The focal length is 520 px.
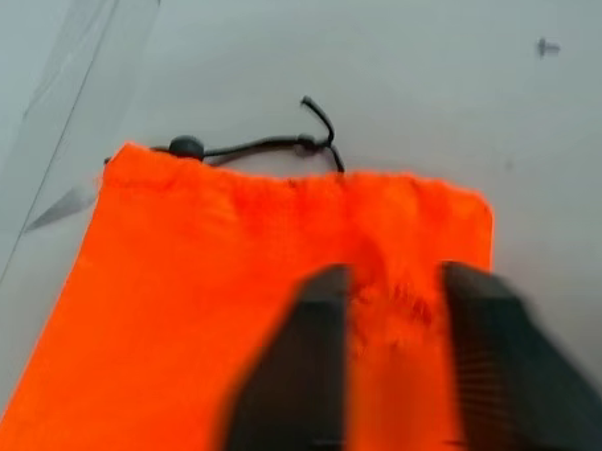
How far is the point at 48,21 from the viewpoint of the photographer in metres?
0.266

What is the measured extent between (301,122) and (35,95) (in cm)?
13.2

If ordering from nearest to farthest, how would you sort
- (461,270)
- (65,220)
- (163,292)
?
(461,270) < (163,292) < (65,220)

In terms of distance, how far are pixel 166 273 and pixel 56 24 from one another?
0.176 meters

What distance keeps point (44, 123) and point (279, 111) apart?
110mm

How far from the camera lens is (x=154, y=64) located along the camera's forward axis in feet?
0.757

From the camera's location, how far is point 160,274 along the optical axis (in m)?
0.151

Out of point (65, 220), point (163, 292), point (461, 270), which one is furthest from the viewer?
point (65, 220)

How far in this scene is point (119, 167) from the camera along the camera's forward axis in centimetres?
17.2

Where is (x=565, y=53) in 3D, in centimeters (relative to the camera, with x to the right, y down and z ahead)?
(9.0, -5.9, 17.1)

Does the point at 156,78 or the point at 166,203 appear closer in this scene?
the point at 166,203

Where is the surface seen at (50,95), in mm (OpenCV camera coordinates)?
(-110, -57, 242)

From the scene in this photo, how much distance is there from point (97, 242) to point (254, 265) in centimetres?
5.6

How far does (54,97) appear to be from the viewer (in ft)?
0.790

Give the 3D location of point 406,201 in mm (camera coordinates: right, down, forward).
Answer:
(27, -6, 131)

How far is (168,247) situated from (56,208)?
8.1 cm

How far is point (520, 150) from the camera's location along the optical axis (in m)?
0.159

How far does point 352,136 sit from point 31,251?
0.421 feet

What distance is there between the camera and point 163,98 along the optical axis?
22.0 centimetres

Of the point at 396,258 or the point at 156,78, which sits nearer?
the point at 396,258

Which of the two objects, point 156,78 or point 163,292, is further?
point 156,78

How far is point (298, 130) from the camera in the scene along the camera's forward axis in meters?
0.188

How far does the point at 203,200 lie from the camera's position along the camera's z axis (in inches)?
6.23
